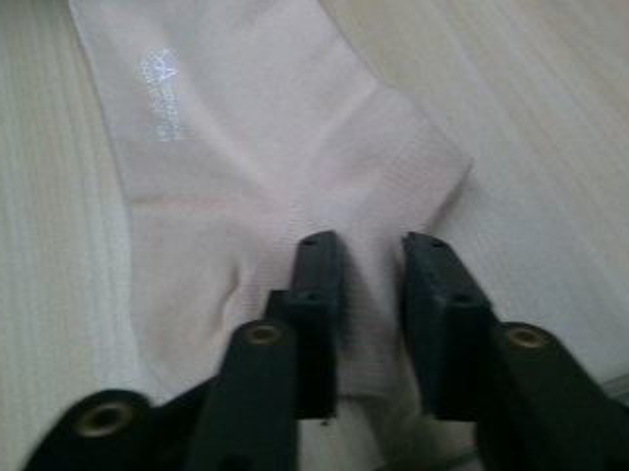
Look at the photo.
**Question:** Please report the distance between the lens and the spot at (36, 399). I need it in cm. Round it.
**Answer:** 12cm.

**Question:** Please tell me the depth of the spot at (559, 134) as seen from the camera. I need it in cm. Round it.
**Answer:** 13cm.

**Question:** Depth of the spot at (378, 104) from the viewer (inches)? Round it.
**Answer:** 5in.

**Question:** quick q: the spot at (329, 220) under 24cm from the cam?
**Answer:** Yes.

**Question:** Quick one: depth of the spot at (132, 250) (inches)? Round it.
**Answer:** 5in.

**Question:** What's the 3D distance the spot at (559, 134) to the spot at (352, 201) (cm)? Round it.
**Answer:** 7cm.

